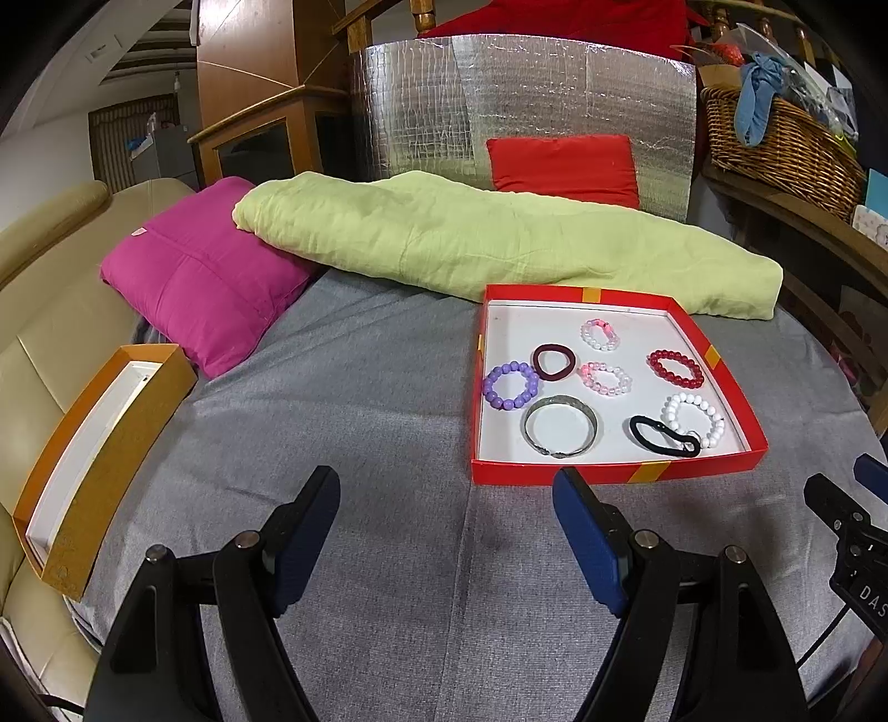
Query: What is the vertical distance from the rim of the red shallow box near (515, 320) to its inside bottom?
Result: 0.9 inches
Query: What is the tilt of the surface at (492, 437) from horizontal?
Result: 1 deg
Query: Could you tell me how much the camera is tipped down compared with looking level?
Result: 38 deg
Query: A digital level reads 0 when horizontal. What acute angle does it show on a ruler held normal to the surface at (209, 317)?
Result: 48 deg
